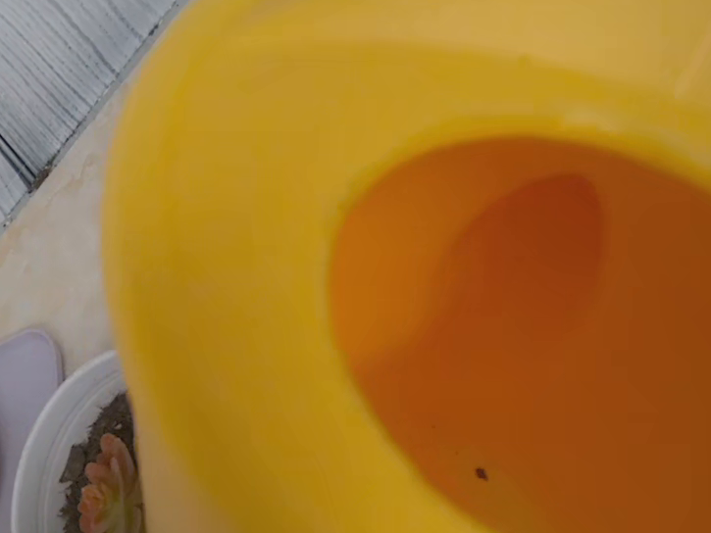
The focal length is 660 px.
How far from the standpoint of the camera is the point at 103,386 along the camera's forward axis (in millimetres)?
311

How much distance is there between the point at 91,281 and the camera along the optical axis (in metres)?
0.472

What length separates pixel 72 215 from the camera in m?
0.508

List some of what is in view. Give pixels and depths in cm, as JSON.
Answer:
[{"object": "red-tipped succulent", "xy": [110, 508], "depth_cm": 27.5}, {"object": "white pot", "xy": [34, 511], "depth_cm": 29.0}]

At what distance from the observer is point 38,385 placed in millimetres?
440
